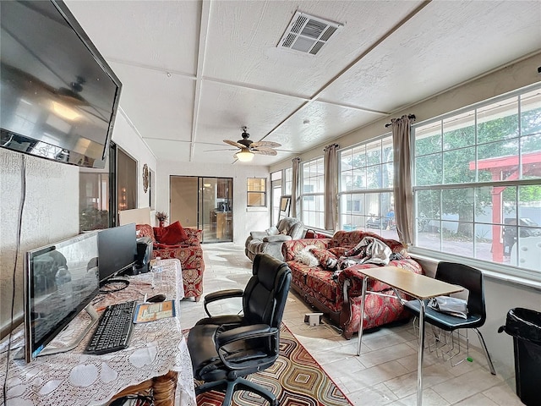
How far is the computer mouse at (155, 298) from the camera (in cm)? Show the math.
Endpoints: (146, 299), (166, 297)
Real size ≈ 12.3 cm
Apparent size = √((166 − 146)² + (299 − 297)²) = 20 px
Focal length ≈ 230 px
Depth = focal length × real size ÷ apparent size = 230 × 12.3 ÷ 20 = 141.4 cm
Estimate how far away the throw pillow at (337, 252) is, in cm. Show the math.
Endpoints: (328, 249), (348, 249)
Real size ≈ 31.4 cm
Apparent size = 348 − 328 = 20 px
Depth = focal length × real size ÷ apparent size = 230 × 31.4 ÷ 20 = 361.1 cm
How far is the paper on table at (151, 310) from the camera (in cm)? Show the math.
Endpoints: (134, 313), (175, 309)
Real size ≈ 22.3 cm
Apparent size = √((175 − 134)² + (313 − 309)²) = 41 px
Depth = focal length × real size ÷ apparent size = 230 × 22.3 ÷ 41 = 125.1 cm
